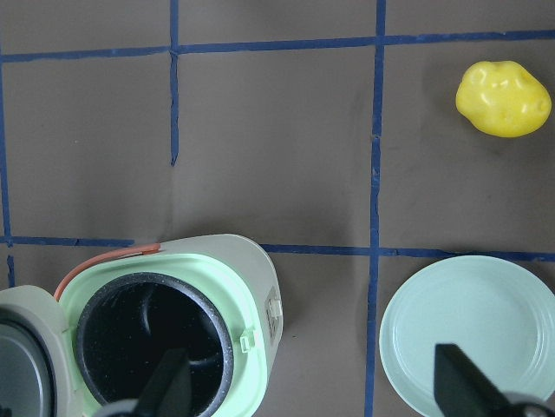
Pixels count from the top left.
- Need depth of pixel (261, 317) from the camera.
A) 601 mm
B) 197 mm
C) 344 mm
- C
- how far is pixel (48, 256) from pixel (489, 61) in real life
A) 288 mm
B) 594 mm
- B
- What's the depth to pixel (48, 256)?
A) 1045 mm
B) 543 mm
- B
- Out of pixel (143, 145) and pixel (144, 360), which one is the farther away?
A) pixel (144, 360)
B) pixel (143, 145)
- B
- I'd like to know the distance between pixel (143, 145) and pixel (261, 317).
A) 584 mm
B) 285 mm
C) 1200 mm
- B
